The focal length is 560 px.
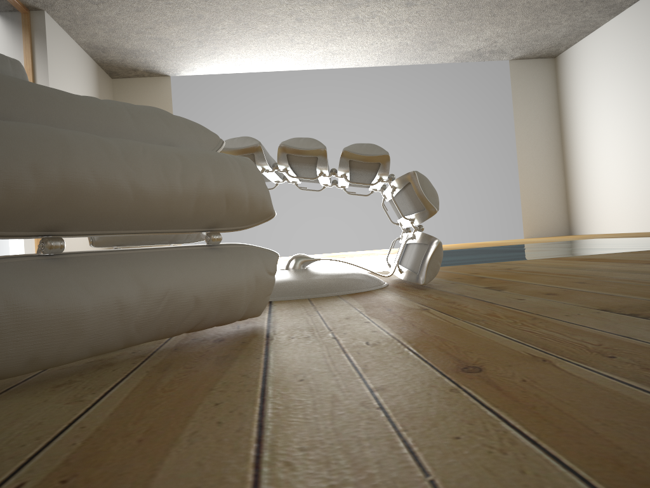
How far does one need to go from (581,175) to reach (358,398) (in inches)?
300

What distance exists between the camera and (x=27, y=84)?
29.8 inches

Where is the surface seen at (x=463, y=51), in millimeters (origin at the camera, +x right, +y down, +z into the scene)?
(1767, -2241, 7201)

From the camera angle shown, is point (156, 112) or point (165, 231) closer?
point (165, 231)

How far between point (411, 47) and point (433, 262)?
5989 millimetres

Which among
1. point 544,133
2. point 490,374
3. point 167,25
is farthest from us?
point 544,133

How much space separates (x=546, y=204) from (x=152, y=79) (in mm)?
5515

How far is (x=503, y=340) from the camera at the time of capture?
0.69m

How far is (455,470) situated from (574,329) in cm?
48

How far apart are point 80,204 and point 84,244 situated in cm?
554

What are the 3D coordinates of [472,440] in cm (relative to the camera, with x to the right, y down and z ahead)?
(10, 14, 37)

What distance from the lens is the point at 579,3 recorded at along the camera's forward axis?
591cm

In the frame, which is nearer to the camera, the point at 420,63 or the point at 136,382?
the point at 136,382

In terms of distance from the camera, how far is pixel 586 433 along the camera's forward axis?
0.36 m

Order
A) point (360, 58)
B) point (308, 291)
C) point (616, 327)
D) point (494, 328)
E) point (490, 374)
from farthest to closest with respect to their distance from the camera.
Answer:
point (360, 58), point (308, 291), point (494, 328), point (616, 327), point (490, 374)

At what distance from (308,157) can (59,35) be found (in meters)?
5.08

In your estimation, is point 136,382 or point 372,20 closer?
point 136,382

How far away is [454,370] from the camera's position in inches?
22.0

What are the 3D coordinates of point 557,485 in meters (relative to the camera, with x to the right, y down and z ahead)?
(0.12, 0.13, 0.29)

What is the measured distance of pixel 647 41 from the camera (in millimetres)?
5877

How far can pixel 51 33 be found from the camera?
17.3ft

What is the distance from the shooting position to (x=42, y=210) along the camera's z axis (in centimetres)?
62

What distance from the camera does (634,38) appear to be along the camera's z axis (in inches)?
239
